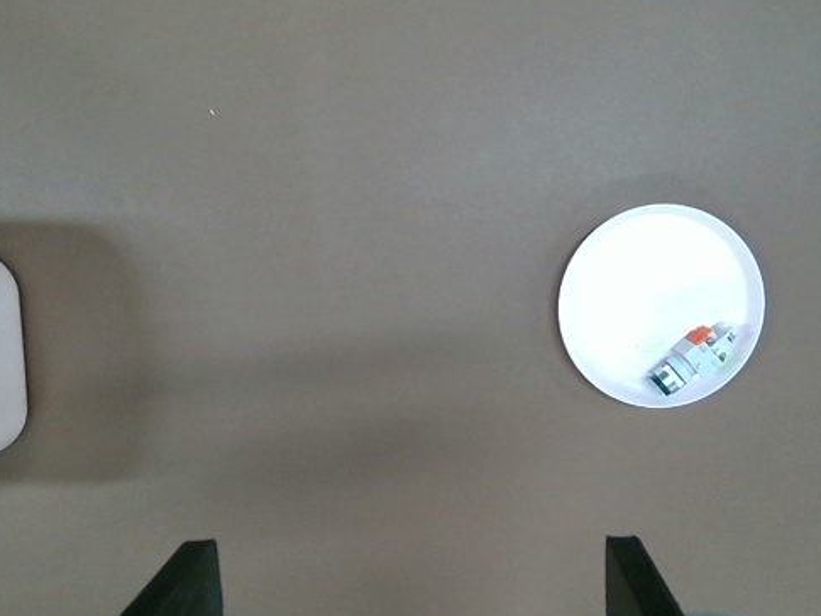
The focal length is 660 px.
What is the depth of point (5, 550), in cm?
65.3
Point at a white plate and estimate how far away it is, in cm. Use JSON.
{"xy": [661, 271], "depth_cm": 59.5}
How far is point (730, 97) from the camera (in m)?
0.58
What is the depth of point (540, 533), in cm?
63.3
